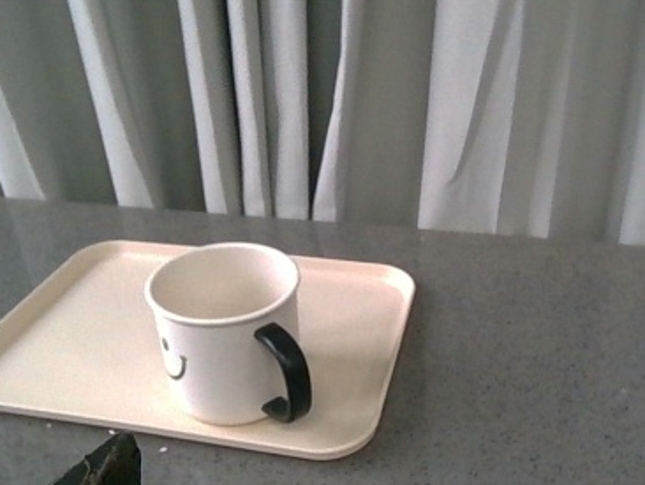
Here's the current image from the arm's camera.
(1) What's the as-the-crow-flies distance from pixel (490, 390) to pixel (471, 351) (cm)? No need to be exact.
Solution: Going straight from pixel (490, 390) to pixel (471, 351) covers 4 cm.
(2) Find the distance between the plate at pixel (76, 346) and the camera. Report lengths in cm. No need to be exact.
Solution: Relative to the camera, the plate at pixel (76, 346) sits at a depth of 53 cm.
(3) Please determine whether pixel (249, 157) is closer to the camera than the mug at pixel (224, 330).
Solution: No.
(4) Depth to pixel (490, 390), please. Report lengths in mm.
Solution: Relative to the camera, pixel (490, 390) sits at a depth of 465 mm.
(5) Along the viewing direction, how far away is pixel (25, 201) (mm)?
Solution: Relative to the camera, pixel (25, 201) sits at a depth of 775 mm.
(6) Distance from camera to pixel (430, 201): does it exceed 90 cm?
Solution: No.
